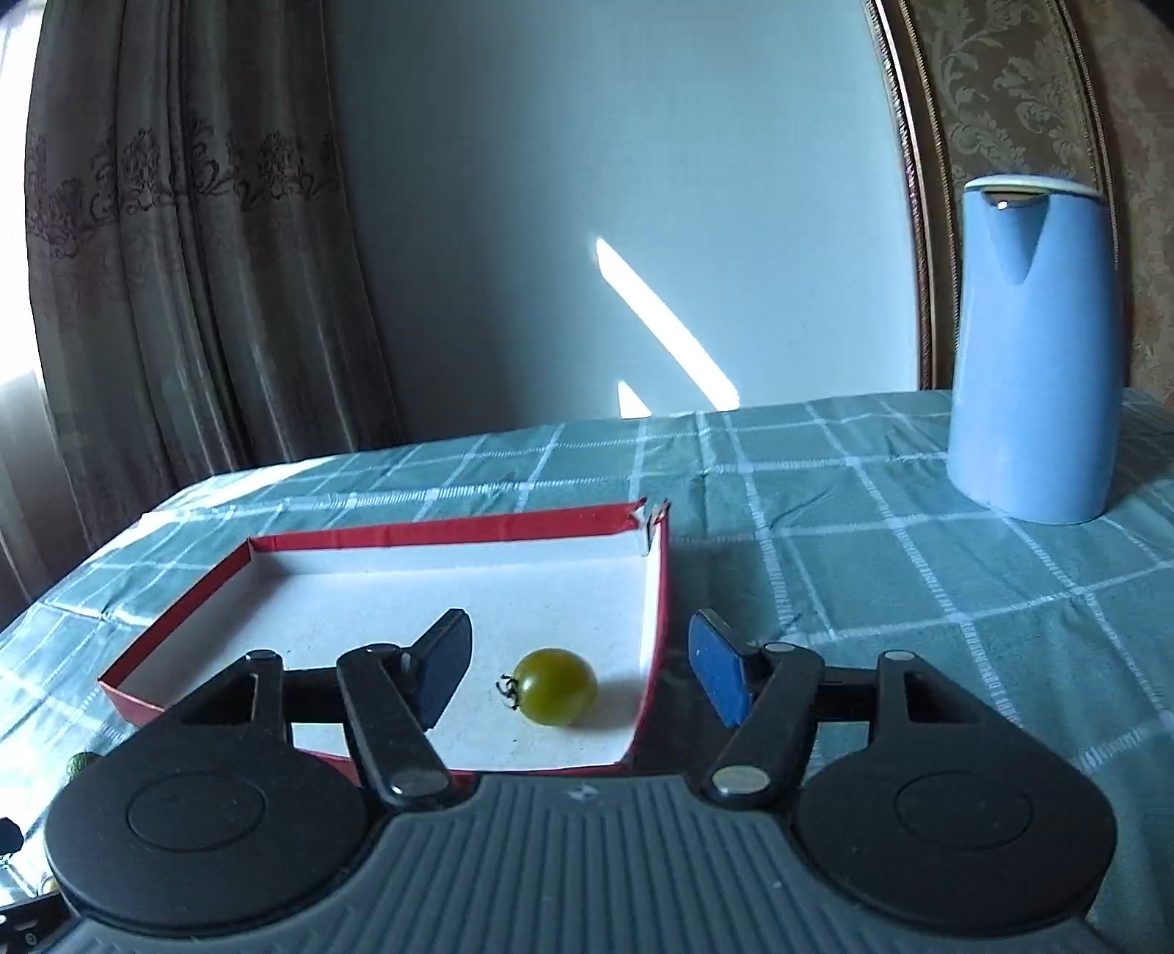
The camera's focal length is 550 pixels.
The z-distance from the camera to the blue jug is 25.0 cm.
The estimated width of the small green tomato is 3.4 cm.
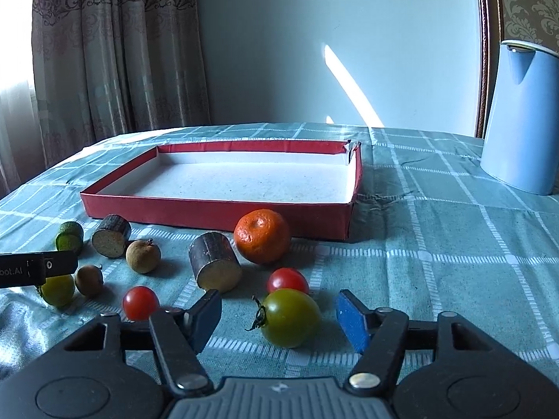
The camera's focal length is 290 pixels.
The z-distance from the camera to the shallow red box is 26.1 cm.
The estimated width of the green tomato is 3.5 cm.
